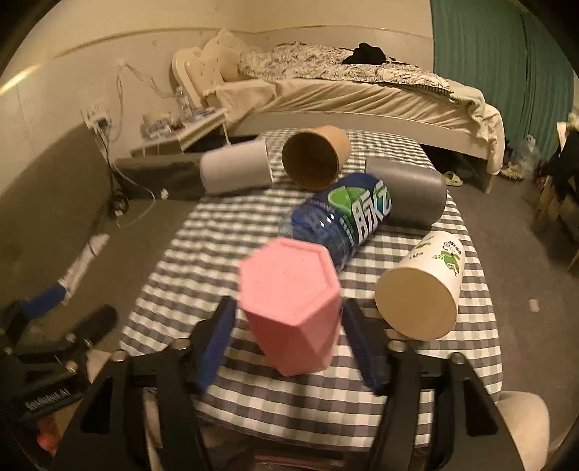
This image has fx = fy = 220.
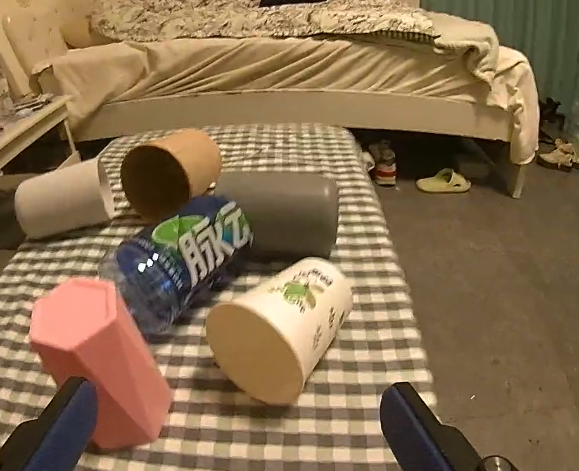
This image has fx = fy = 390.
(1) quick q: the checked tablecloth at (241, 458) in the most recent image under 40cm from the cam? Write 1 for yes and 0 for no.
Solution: 1
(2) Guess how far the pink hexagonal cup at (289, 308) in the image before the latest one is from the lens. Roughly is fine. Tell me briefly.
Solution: Around 9cm.
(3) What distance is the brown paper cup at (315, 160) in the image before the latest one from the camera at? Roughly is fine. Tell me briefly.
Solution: Estimated at 33cm.
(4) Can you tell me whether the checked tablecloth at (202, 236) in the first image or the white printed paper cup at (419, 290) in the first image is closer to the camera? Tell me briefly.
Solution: Closer: the white printed paper cup
